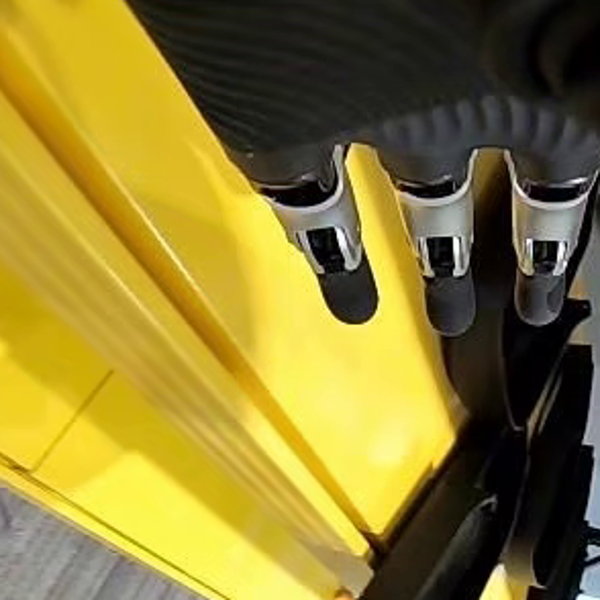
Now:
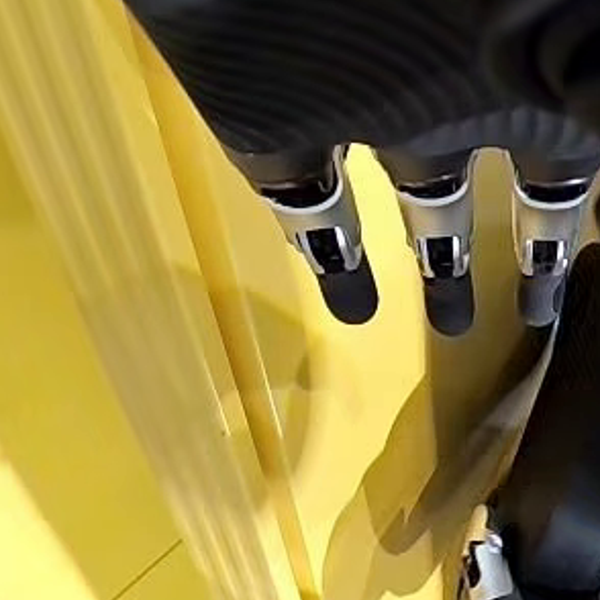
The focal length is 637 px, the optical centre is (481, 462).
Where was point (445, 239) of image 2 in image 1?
on the gripper
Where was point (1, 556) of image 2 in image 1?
out of view
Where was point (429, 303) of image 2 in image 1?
on the gripper
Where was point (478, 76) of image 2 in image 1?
on the gripper
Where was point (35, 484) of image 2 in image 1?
out of view
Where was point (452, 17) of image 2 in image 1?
on the gripper
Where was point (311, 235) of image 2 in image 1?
on the gripper
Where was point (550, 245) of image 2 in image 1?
on the gripper
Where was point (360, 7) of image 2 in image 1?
on the gripper
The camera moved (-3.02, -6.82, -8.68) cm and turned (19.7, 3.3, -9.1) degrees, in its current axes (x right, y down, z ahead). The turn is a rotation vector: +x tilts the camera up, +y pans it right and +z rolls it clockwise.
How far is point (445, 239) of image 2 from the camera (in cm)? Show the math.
Match in image 1: it moves with the camera, so can't triangulate
Estimated depth ≈ 15.4 cm
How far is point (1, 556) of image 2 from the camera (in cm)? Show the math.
Match in image 1: out of view, so can't triangulate
Estimated depth ≈ 60.3 cm
